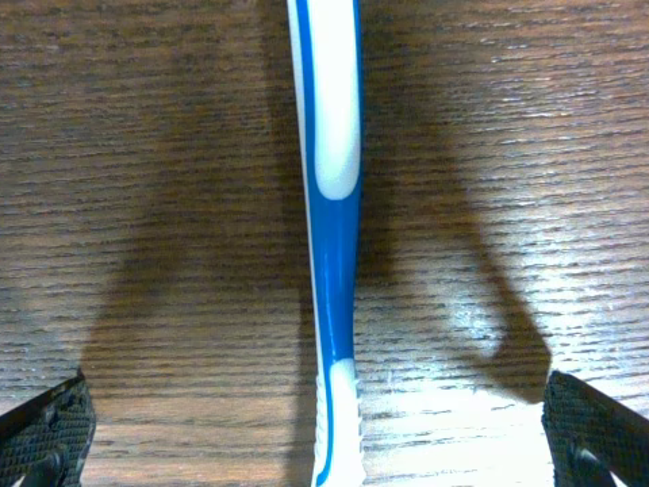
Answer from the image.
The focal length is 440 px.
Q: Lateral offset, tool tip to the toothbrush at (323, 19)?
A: Right 0.003 meters
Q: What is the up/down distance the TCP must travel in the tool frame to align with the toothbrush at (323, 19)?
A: Up 0.074 meters
